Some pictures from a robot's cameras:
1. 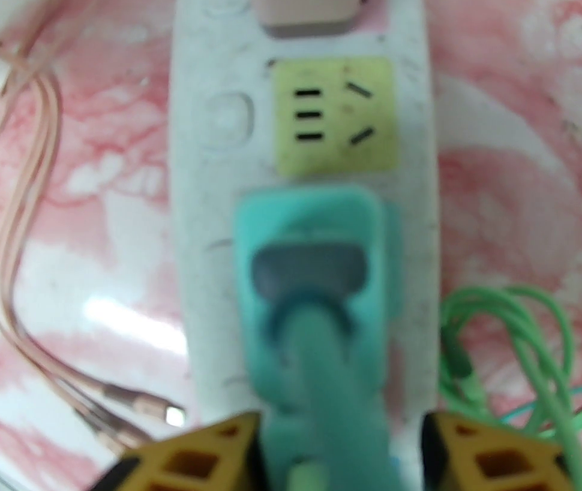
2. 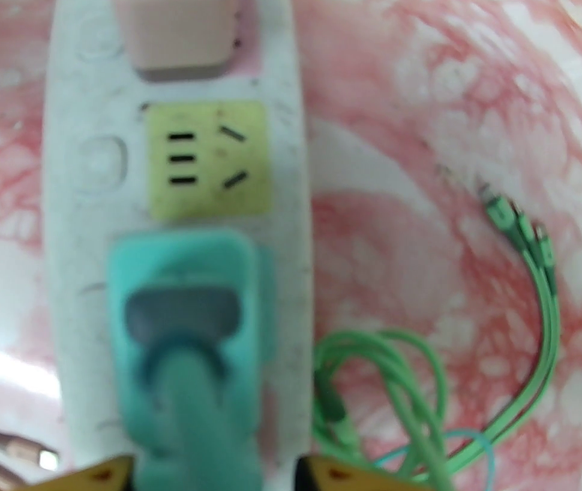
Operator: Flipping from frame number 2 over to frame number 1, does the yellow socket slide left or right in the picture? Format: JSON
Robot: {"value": "right"}
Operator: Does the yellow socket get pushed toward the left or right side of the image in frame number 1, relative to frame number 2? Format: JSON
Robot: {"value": "right"}
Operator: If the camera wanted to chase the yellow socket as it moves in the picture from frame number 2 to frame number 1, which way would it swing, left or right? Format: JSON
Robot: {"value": "right"}
